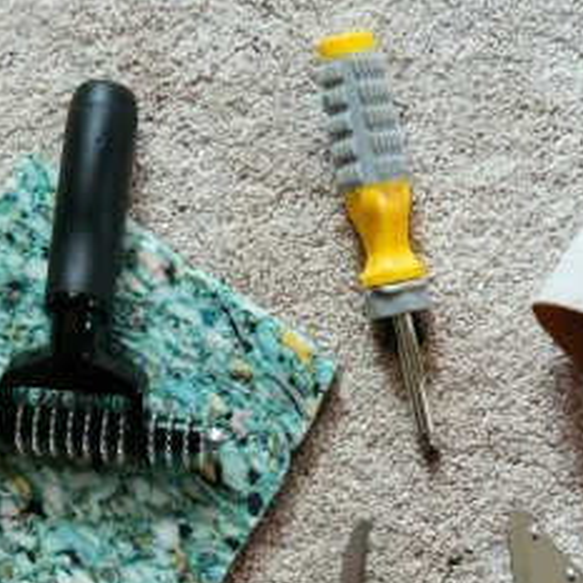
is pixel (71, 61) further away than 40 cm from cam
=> Yes.
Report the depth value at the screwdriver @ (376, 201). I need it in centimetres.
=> 94.7 cm.
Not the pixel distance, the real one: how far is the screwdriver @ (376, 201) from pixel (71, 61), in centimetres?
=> They're about 16.9 cm apart.
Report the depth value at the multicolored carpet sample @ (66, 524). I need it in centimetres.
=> 96.0 cm, roughly.
